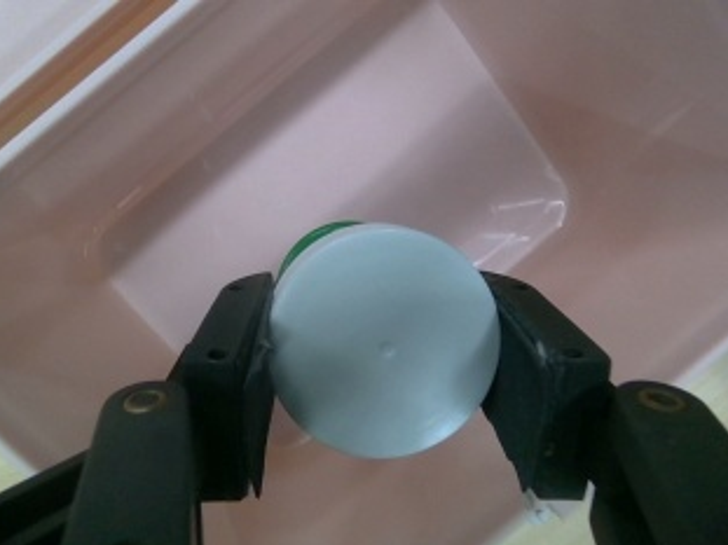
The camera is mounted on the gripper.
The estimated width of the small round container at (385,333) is 4.1 cm.
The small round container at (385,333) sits 9.0 cm from the camera.
